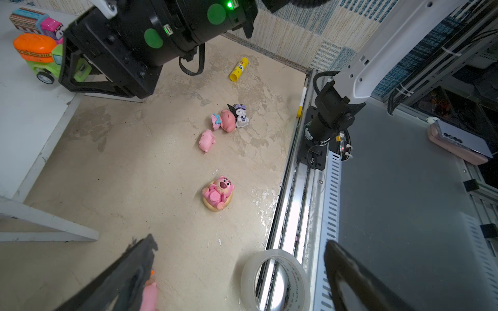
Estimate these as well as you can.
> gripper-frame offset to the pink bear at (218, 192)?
3.6 centimeters to the left, 12.3 centimeters down and 19.5 centimeters forward.
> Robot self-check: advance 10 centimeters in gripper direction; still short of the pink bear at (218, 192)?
Yes.
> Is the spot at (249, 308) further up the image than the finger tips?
No.
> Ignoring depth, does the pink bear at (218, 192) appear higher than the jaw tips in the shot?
Yes.
